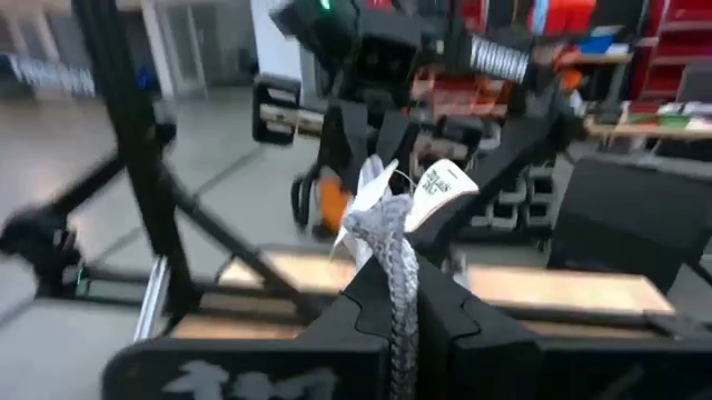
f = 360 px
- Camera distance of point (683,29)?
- 137.0 inches.
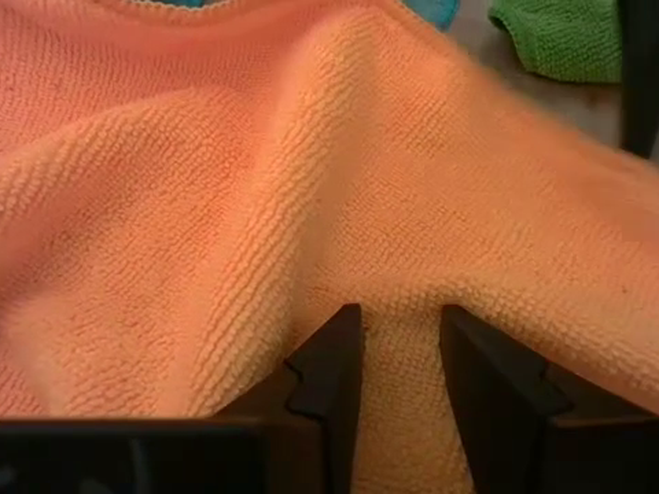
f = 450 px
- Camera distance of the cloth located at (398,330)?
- 3.9 inches.
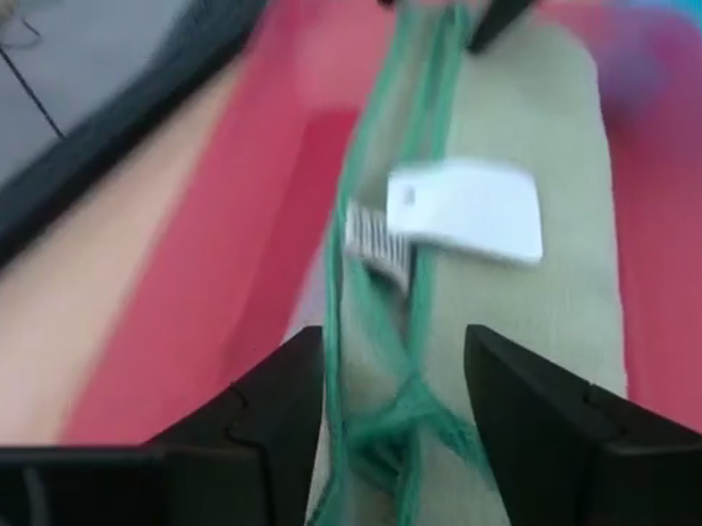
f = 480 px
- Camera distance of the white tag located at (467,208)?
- 5.7 inches.
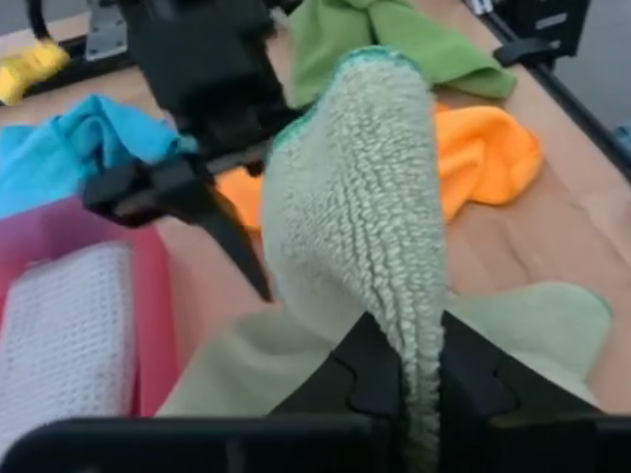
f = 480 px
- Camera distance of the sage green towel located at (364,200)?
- 3.7 inches.
